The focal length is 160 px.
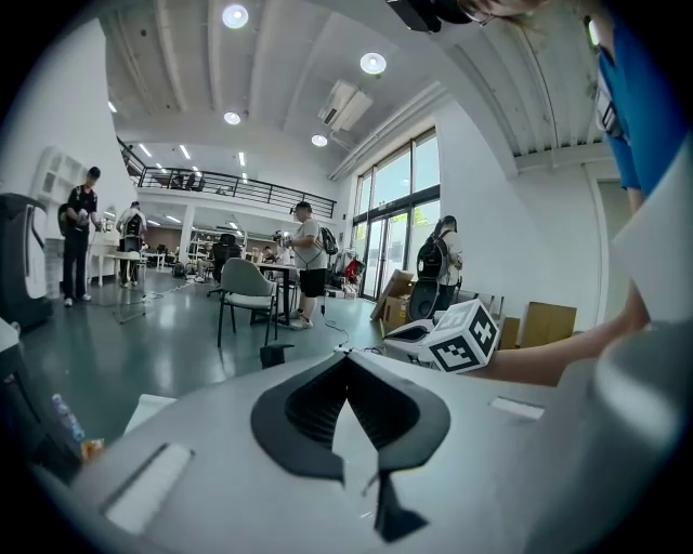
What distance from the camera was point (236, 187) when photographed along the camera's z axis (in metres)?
4.630

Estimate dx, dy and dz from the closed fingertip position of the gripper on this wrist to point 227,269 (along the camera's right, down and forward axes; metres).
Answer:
(-0.875, -0.068, 0.960)

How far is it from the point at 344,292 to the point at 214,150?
7075mm

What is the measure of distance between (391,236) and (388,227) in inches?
11.19

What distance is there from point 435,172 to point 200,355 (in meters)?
4.693

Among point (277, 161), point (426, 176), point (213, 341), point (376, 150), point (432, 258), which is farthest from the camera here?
point (277, 161)

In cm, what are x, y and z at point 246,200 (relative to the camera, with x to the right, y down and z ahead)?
(-327.3, -239.2, 474.0)

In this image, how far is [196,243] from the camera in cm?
451.8

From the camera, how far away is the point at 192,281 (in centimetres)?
350.2

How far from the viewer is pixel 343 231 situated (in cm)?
564.6

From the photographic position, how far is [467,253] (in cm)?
211.5

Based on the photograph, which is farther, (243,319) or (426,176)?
(426,176)

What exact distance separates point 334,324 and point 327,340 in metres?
0.575

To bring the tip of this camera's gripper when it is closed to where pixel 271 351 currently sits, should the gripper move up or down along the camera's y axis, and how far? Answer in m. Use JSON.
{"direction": "down", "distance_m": 0.075}

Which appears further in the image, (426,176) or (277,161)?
(277,161)

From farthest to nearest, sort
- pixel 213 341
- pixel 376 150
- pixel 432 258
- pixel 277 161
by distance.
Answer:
pixel 277 161, pixel 376 150, pixel 432 258, pixel 213 341

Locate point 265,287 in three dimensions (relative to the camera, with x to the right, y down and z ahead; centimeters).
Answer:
(-60.9, 12.0, 119.6)

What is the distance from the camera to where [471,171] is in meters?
1.993

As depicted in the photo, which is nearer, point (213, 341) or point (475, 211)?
point (213, 341)

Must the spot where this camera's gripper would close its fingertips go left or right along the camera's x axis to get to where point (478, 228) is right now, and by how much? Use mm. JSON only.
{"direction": "right", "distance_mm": 1969}

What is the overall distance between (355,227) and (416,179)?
2.596m

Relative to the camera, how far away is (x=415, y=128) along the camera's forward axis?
3.110 m

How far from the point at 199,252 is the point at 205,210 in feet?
4.905

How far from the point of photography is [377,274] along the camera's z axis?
439.6cm

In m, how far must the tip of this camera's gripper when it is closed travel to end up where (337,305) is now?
3.479

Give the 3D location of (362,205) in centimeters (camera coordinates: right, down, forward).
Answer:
(62.3, -231.2, 536.9)

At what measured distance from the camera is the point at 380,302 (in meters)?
2.671
